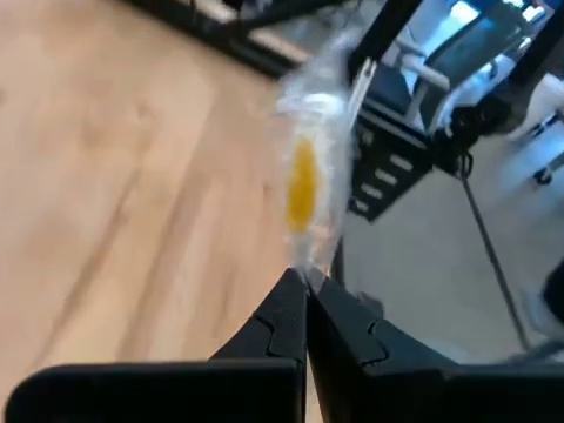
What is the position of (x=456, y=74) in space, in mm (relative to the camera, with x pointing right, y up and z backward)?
(885, 696, -1970)

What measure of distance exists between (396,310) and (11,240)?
1.613 metres

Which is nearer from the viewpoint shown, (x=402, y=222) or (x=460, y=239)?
(x=402, y=222)

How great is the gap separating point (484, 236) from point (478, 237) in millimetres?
76

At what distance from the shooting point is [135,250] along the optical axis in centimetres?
32.7

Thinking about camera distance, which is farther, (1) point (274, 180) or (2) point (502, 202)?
(2) point (502, 202)

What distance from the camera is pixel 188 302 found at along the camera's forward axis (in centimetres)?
32.2

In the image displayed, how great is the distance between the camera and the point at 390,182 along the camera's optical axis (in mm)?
751

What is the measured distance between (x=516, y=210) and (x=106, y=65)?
10.454ft

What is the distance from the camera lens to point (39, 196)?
0.313m

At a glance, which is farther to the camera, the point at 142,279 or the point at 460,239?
the point at 460,239

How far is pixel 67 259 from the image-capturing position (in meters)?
0.293

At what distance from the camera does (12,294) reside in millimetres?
259

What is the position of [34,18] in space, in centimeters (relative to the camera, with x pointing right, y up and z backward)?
(-29.9, 23.4, -44.5)

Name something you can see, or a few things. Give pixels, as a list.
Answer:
- wrapped toothbrush [307,193]

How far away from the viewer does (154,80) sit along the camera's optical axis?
484mm

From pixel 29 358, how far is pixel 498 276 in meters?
2.482

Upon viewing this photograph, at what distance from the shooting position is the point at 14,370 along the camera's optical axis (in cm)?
23.4
